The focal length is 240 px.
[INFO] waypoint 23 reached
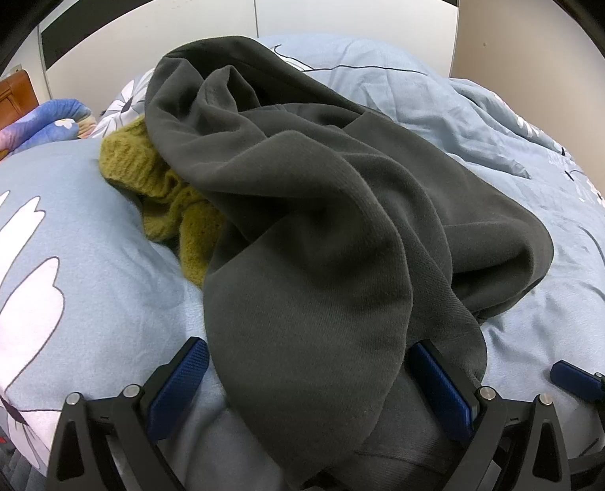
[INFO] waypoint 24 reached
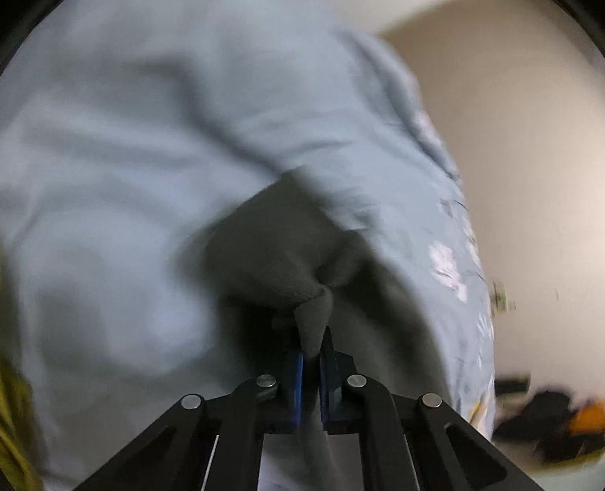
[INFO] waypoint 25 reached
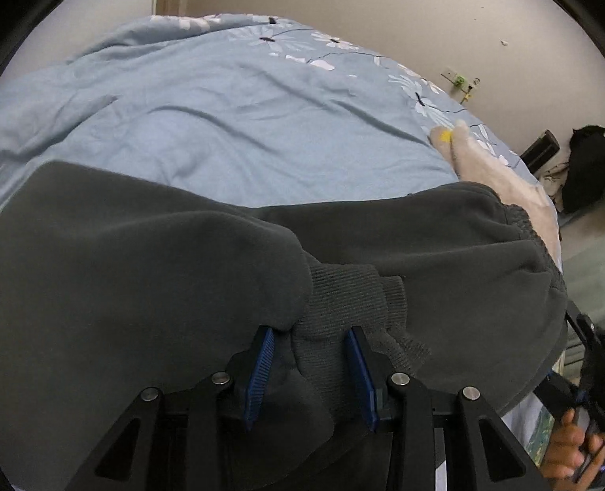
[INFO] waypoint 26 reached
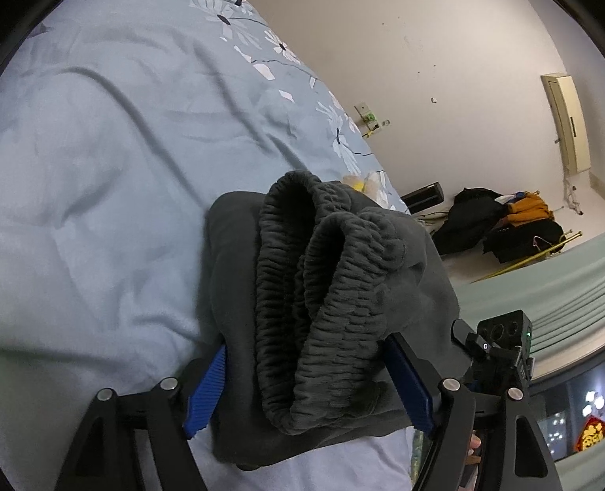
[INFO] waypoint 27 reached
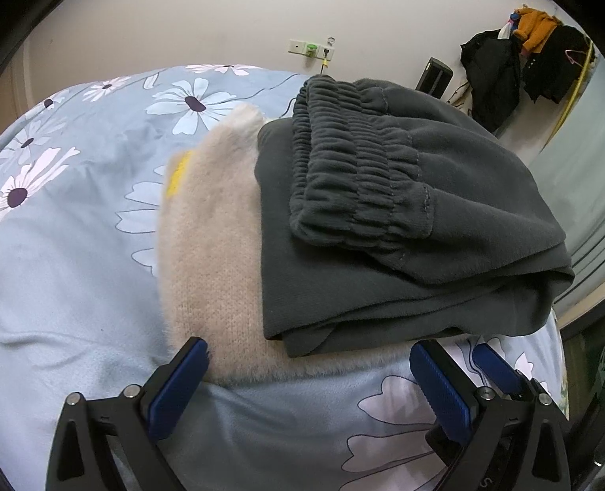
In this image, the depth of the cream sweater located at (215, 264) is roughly 4 inches.
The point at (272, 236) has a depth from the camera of 4 inches.
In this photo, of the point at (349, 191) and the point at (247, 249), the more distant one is the point at (247, 249).
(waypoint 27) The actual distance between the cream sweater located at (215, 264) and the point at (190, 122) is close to 9 inches.
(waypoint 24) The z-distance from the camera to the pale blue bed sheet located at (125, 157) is 4 inches.
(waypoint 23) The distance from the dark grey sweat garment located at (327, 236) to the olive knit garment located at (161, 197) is 5 inches.
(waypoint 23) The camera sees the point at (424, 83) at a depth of 11 inches.
